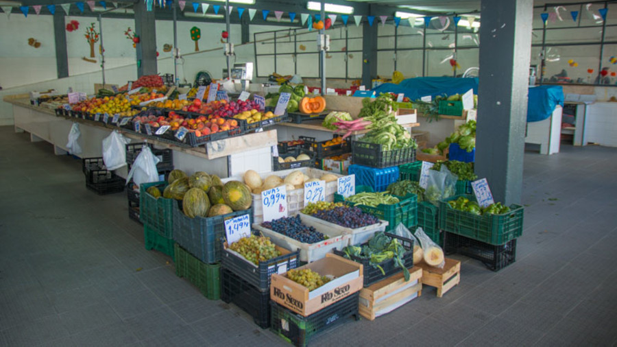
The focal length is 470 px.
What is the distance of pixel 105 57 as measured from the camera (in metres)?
18.3

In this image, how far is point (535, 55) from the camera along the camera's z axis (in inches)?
562

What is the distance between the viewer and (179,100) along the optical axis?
7633 millimetres

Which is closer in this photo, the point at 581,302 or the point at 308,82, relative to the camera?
the point at 581,302

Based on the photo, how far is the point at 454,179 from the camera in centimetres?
491

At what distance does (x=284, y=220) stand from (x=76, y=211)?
12.2ft

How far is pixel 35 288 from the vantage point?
13.6 feet

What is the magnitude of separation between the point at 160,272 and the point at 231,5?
10.3 metres

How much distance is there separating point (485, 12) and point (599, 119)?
331 inches

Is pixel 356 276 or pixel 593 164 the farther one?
pixel 593 164

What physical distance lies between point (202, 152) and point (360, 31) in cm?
1346

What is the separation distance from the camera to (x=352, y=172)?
5559mm

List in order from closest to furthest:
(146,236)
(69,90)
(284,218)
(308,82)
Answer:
(284,218) < (146,236) < (69,90) < (308,82)

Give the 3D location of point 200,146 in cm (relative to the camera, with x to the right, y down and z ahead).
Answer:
(-116, -29, 507)

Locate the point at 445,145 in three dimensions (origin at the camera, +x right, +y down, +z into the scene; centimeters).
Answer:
(212, -43, 732)

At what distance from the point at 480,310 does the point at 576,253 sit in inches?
70.7

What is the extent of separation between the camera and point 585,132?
11703mm

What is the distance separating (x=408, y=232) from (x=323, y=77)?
3724 mm

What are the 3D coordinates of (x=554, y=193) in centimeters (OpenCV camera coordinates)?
(368, 30, 709)

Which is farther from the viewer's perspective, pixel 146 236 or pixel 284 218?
pixel 146 236

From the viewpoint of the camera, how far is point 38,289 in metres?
4.12

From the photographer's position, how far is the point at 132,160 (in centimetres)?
616

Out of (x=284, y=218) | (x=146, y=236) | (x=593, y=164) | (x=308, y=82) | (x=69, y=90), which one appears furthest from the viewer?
(x=308, y=82)
